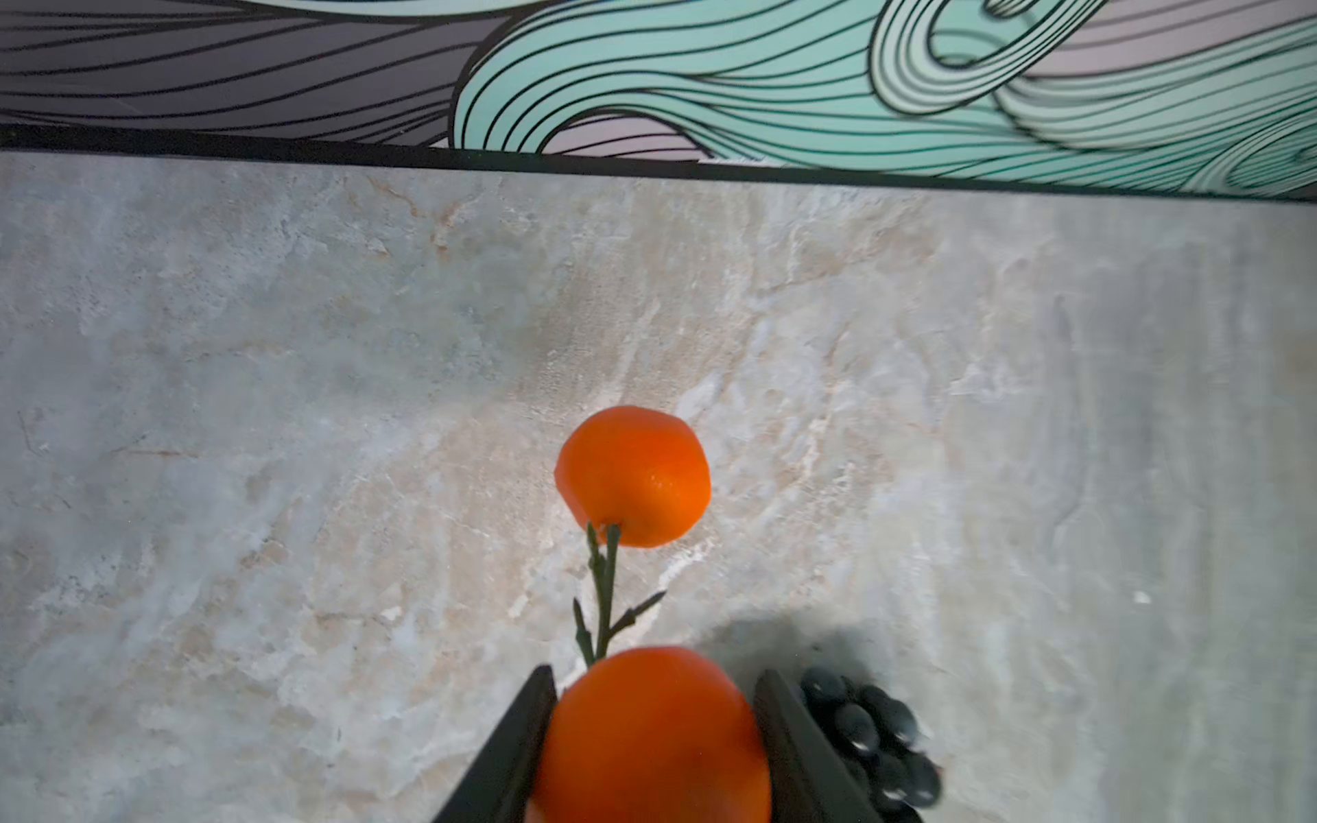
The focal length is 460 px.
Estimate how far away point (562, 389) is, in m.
0.24
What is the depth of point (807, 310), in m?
0.27
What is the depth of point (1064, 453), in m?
0.28
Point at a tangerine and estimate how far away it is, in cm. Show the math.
Location: (633, 467)
Edge pixels: (564, 443), (706, 506)
Apparent size = √((706 - 564)² + (506 - 443)²) = 155 px
Actual size ≈ 4.3 cm
Distance = focal length · actual size / apparent size = 460 · 4.3 / 155 = 12.8 cm
